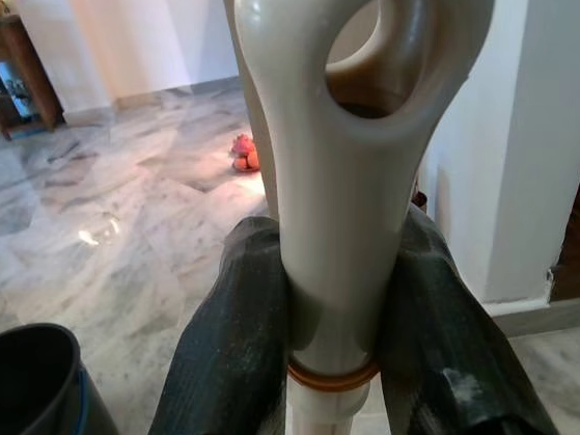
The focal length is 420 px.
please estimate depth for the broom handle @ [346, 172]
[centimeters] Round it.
6 centimeters
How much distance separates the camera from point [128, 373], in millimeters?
1059 millimeters
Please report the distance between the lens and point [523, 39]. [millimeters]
619 millimeters
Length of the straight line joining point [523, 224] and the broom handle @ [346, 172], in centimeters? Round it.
86 centimeters
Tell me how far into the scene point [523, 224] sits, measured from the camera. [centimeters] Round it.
80 centimeters
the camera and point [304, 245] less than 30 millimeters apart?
no
